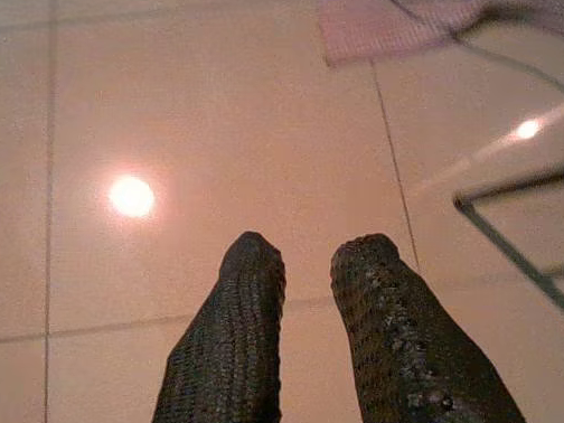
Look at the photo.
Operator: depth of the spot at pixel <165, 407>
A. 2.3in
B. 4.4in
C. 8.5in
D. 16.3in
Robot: A. 2.3in
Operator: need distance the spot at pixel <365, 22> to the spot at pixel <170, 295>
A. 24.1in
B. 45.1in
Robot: A. 24.1in
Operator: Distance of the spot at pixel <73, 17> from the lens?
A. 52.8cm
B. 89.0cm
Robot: B. 89.0cm
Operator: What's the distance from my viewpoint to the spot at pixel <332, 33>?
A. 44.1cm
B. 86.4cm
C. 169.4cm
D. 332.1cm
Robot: B. 86.4cm
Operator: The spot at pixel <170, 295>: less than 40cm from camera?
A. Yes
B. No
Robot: B. No
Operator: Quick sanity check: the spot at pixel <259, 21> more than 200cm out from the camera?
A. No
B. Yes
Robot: A. No
